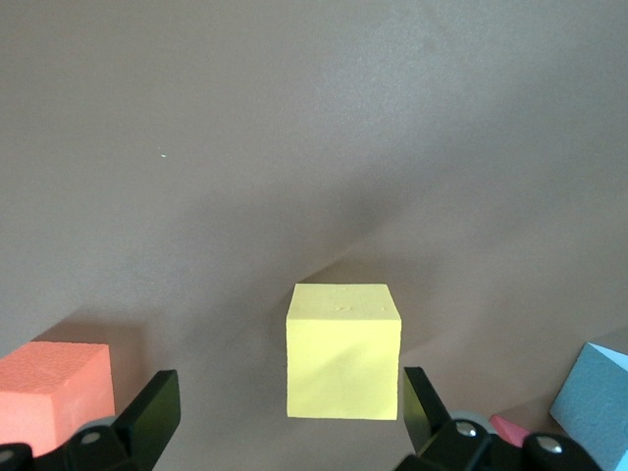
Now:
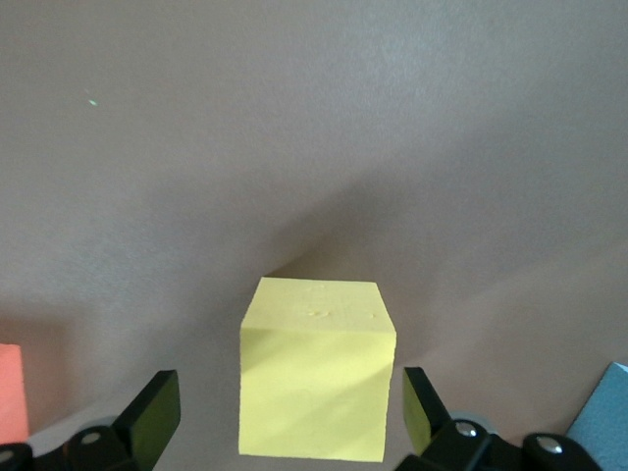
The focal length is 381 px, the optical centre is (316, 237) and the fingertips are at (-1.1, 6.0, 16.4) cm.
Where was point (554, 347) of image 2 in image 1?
[537, 331]
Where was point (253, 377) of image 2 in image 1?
[296, 357]
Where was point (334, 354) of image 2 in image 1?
[355, 337]
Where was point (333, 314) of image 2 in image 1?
[353, 308]
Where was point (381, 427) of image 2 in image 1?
[393, 392]
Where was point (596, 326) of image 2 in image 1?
[570, 312]
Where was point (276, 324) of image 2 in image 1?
[311, 317]
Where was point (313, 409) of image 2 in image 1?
[341, 381]
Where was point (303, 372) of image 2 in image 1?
[333, 351]
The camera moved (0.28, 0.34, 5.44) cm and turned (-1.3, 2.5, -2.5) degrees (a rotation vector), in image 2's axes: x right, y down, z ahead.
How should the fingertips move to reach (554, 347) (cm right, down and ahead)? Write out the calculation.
Same point in image 1: (537, 331)
Lens distortion: small
Without the rotation = (537, 331) rotated by (1.3, -2.5, 2.5) degrees = (510, 329)
Disparity in x = 510 - 554 = -44 px
Pixels from centre = 510 - 316 = 194 px
Depth = (focal length × move right - pixels from centre × move ahead) / disparity = (381 × 0.28 - 194 × 5.44) / (-44) = (106.68 - 1055.36) / (-44) = -948.68 / (-44) = 21.6 cm
Right of the camera ≈ 13.7 cm
Down from the camera ≈ 6.4 cm
From the fingertips = (right, down, depth) - fingertips = (13.7, 6.4, 21.6) - (-1.1, 6.0, 16.4) = (14.8, 0.4, 5.2) cm
Between the fingers? no
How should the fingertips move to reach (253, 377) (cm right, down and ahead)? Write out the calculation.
Same point in image 1: (296, 357)
Lens distortion: small
Without the rotation = (296, 357) rotated by (1.3, -2.5, 2.5) degrees = (274, 347)
Disparity in y = 347 - 377 = -30 px
Pixels from centre = 347 - 237 = 110 px
Depth = (focal length × move down - pixels from centre × move ahead) / disparity = (381 × 0.34 - 110 × 5.44) / (-30) = (129.54 - 598.4) / (-30) = -468.86 / (-30) = 15.6 cm
Right of the camera = (x - centre x) × depth / focal length = (253 - 316) × 15.6 / 381 = -2.6 cm
Down from the camera = (y - centre y) × depth / focal length = (377 - 237) × 15.6 / 381 = 5.7 cm
From the fingertips = (right, down, depth) - fingertips = (-2.6, 5.7, 15.6) - (-1.1, 6.0, 16.4) = (-1.5, -0.3, -0.8) cm
Between the fingers? yes
